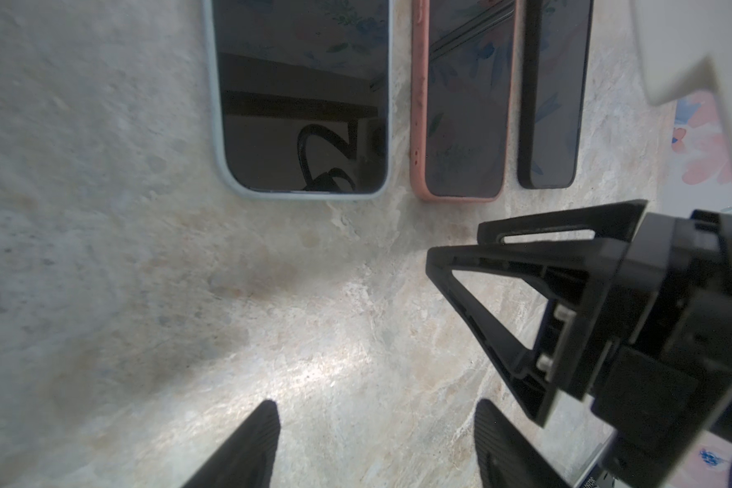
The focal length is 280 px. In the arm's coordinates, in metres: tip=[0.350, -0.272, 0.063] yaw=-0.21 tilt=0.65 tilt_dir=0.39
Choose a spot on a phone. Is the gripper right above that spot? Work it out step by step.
Phone: pixel (298, 56)
Spot straight below the gripper: (318, 355)
Error right in the picture ≈ -0.010 m
Error up in the picture ≈ 0.119 m
Picture right, in the arm's axes = (cos(yaw), sin(yaw)) = (cos(-0.21), sin(-0.21)) = (0.978, -0.208)
Picture up, in the arm's axes = (-sin(yaw), cos(yaw)) = (0.208, 0.978)
Move = error right × picture right + error up × picture up = -0.010 × (0.978, -0.208) + 0.119 × (0.208, 0.978) = (0.015, 0.118) m
New position = tip + move = (0.350, -0.272) + (0.015, 0.118) = (0.365, -0.154) m
Distance to move = √(0.015² + 0.118²) = 0.119 m
Lined up (within 0.02 m)? 0.119 ≥ 0.02, so no
